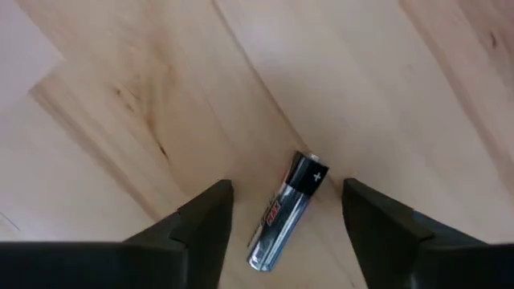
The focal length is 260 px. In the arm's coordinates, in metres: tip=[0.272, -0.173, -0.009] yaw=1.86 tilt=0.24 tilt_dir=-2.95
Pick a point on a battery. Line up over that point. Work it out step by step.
Battery: pixel (306, 175)
Where the gripper would land: (285, 189)
Gap right in the picture ≈ 0.006 m
Gap up in the picture ≈ 0.009 m
Picture right, in the arm's axes = (cos(yaw), sin(yaw)) = (cos(1.86), sin(1.86)) = (-0.285, 0.958)
Picture up, in the arm's axes = (-sin(yaw), cos(yaw)) = (-0.958, -0.285)
Move = gap right * picture right + gap up * picture up = 0.006 * (-0.285, 0.958) + 0.009 * (-0.958, -0.285) = (-0.010, 0.003) m
New position = tip + move = (0.272, -0.173) + (-0.010, 0.003) = (0.262, -0.170) m
Length of the move = sqrt((-0.010)^2 + 0.003^2) = 0.010 m
Lined up before the move (within 0.02 m)? 0.010 < 0.02, so yes
